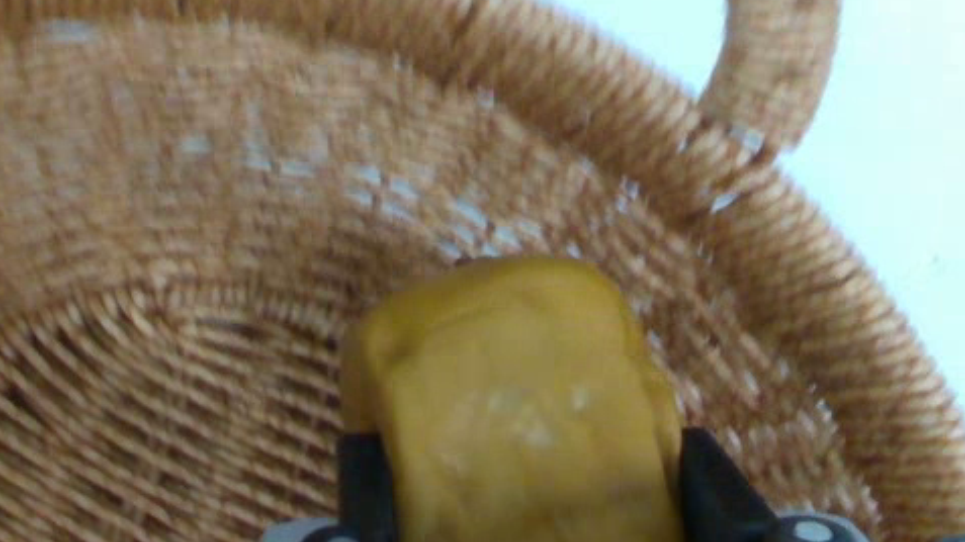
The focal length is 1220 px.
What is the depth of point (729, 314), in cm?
22.3
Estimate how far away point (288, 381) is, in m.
0.256
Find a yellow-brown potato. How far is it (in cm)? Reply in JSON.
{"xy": [531, 458], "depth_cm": 17.5}
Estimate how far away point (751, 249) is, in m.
0.209
